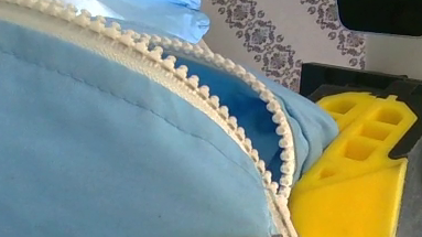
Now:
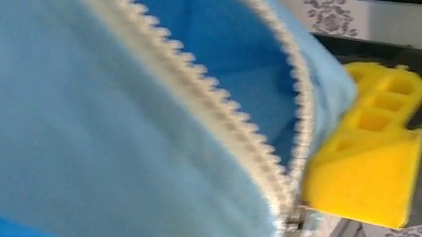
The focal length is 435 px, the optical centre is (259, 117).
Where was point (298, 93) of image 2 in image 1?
moved
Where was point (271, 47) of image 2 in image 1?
moved
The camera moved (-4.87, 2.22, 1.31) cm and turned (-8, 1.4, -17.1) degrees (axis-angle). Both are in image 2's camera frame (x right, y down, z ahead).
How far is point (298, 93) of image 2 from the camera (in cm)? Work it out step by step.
Match in image 1: it moved, so can't triangulate
Estimated depth ≈ 11.5 cm
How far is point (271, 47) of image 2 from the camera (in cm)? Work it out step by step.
Match in image 1: it moved, so can't triangulate
Estimated depth ≈ 11.3 cm
